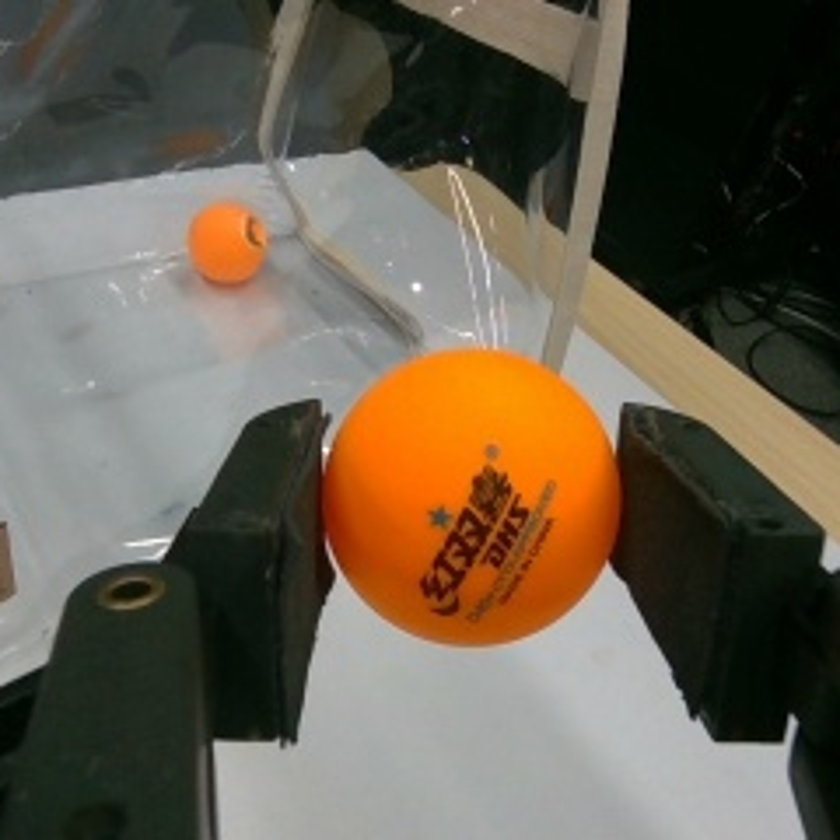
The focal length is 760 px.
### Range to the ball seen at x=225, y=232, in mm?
379 mm from the camera.

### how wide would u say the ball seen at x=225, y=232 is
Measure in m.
That'd be about 0.038 m.

